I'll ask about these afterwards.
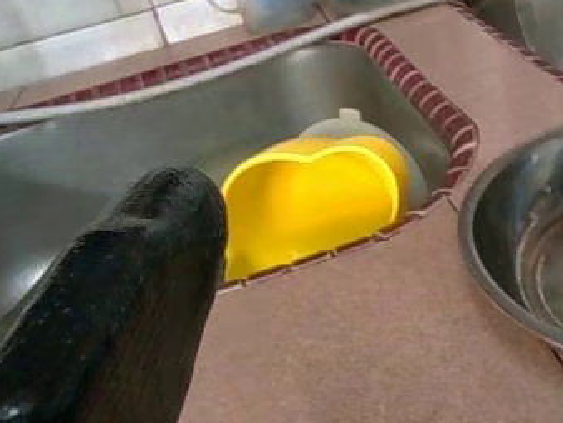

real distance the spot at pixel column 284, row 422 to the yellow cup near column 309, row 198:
16 cm
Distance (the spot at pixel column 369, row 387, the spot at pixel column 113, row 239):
15 cm
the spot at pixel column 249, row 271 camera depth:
39 cm
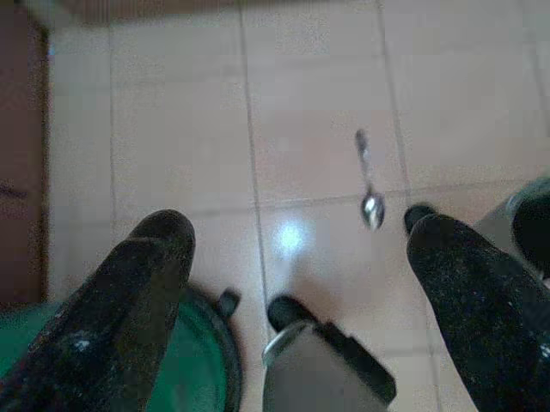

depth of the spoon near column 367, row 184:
66 cm
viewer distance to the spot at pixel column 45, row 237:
68 cm
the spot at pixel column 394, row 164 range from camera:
66 cm
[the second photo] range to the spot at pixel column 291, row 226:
66 cm
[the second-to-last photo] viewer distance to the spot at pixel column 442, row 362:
21 cm
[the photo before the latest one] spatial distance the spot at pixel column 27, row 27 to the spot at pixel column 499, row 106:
43 cm
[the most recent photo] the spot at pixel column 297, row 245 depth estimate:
65 cm
